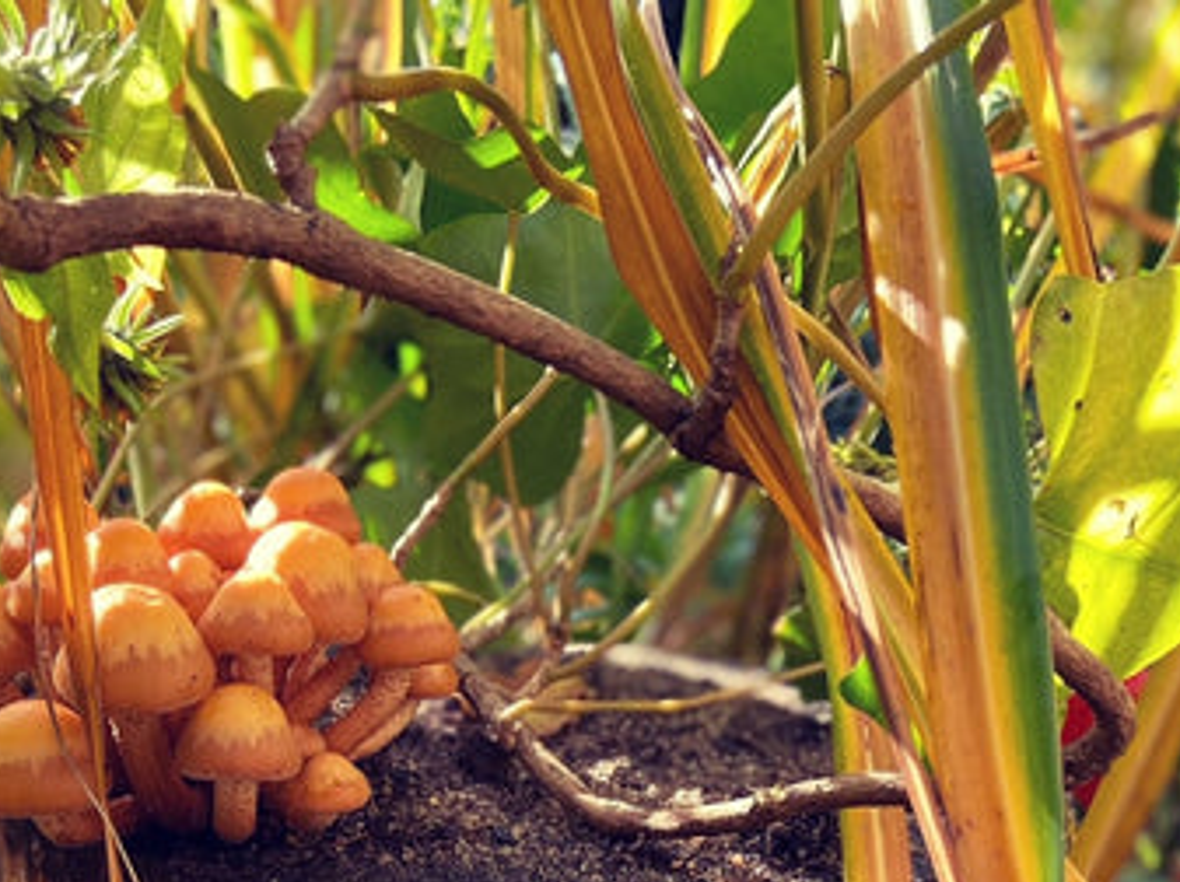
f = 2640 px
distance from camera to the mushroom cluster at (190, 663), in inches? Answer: About 17 in.
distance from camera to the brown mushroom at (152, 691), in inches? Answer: About 17 in.
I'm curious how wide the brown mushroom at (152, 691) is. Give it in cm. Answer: Approximately 2 cm.
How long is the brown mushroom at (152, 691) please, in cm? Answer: It's 4 cm long.
